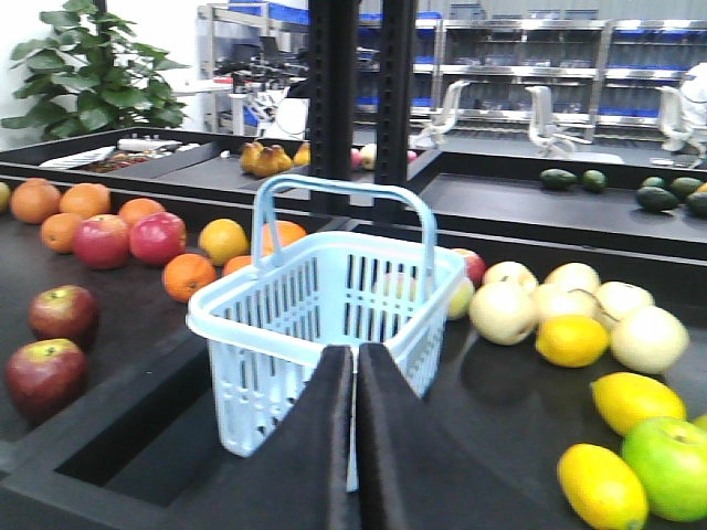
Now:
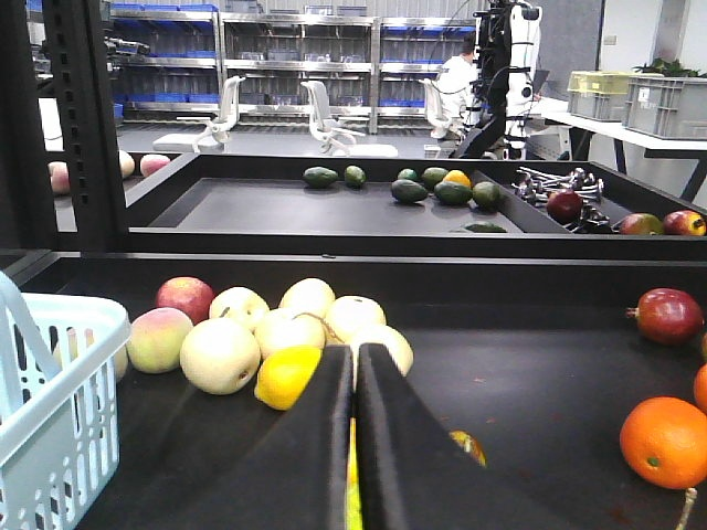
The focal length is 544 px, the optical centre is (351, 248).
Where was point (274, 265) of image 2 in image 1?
[536, 249]
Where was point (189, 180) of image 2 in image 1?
[432, 173]
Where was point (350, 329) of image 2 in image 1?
[624, 309]
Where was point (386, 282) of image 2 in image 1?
[648, 277]
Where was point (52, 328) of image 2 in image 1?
[401, 265]
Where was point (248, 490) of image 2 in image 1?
on the gripper
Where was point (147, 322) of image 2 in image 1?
hidden
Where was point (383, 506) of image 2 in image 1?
on the gripper
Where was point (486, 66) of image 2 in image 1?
out of view
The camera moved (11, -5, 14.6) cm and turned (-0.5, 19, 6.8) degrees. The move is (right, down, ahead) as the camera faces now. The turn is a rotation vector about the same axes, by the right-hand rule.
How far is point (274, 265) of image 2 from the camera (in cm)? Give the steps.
In image 1: (536, 249)
Lens distortion: small
Corrected for the turn = (536, 249) rotated by (0.5, -19, -6.8) degrees = (348, 234)
Shift in x = 348 - 274 = 74 px
Pixels from centre = 348 - 351 = -3 px
Depth = (focal length * move right - pixels from centre * move ahead) / shift = (544 * 11 - (-3) * 14.6) / 74 = (5984 - (-43.8)) / 74 = 6027.8 / 74 = 81.5 cm
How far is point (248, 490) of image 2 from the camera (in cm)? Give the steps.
In image 1: it moves with the camera, so can't triangulate
Depth ~ 6.5 cm
